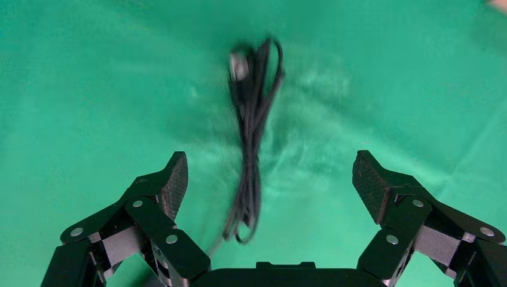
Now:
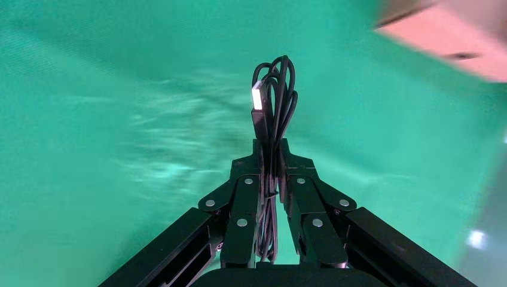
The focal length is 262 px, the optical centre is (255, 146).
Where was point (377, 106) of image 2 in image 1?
[452, 101]
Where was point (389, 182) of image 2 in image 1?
[451, 187]
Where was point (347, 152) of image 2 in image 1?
[410, 152]
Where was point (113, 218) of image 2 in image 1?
hidden
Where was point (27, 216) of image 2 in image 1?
[69, 209]
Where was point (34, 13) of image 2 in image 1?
out of view
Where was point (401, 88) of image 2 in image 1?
[483, 81]
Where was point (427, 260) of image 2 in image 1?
on the gripper
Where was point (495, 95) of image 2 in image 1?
out of view
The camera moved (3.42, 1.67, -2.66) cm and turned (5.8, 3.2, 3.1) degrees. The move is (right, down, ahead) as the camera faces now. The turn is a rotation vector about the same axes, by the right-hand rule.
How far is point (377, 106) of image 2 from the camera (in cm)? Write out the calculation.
Same point in image 1: (452, 101)
Lens distortion: small
Without the rotation = (452, 101) rotated by (-5.8, -3.2, -3.1) degrees = (426, 120)
Shift in x = 426 − 377 = 49 px
Pixels from centre = 426 − 255 = 171 px
Depth = (focal length × move right − pixels from centre × move ahead) / shift = (262 × 3.42 − 171 × (-2.66)) / 49 = (896.04 − (-454.86)) / 49 = 1350.9 / 49 = 27.6 cm
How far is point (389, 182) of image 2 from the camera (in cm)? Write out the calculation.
Same point in image 1: (451, 187)
Lens distortion: small
Without the rotation = (451, 187) rotated by (-5.8, -3.2, -3.1) degrees = (435, 202)
Shift in x = 435 − 389 = 46 px
Pixels from centre = 435 − 255 = 180 px
Depth = (focal length × move right − pixels from centre × move ahead) / shift = (262 × 3.42 − 180 × (-2.66)) / 46 = (896.04 − (-478.8)) / 46 = 1374.84 / 46 = 29.9 cm
